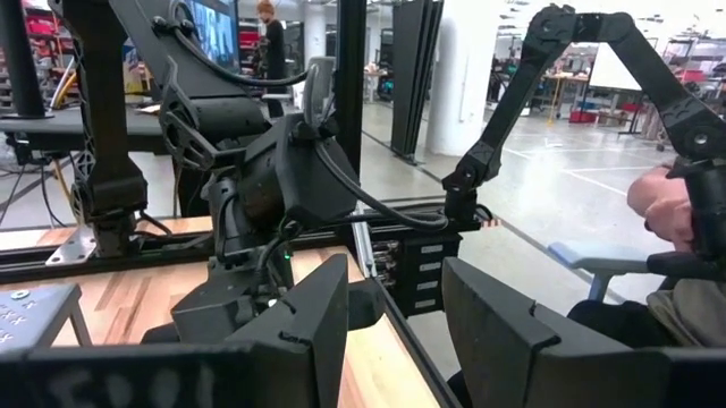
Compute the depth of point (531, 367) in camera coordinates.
6.0 cm
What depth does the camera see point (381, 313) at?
29.2 cm
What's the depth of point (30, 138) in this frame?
71.2 cm
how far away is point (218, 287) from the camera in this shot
25.9 cm
